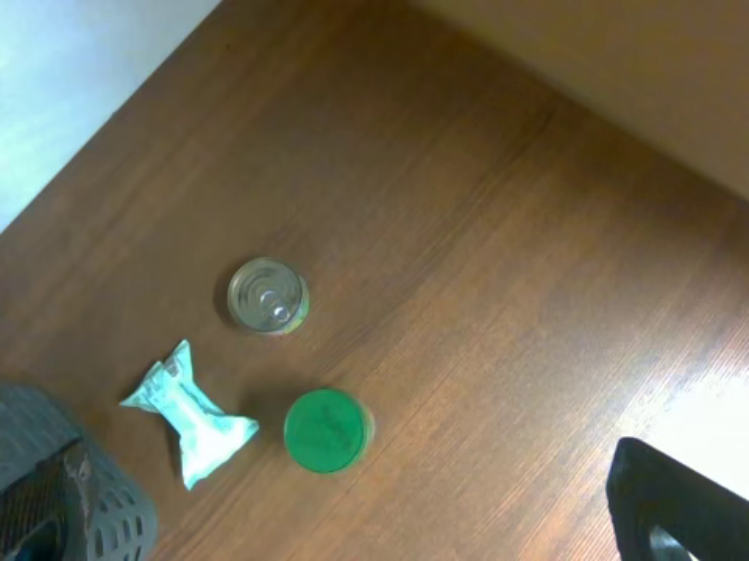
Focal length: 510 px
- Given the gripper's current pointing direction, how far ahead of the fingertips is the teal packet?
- 28.9 cm.
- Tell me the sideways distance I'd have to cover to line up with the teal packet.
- Left: 13.0 cm.
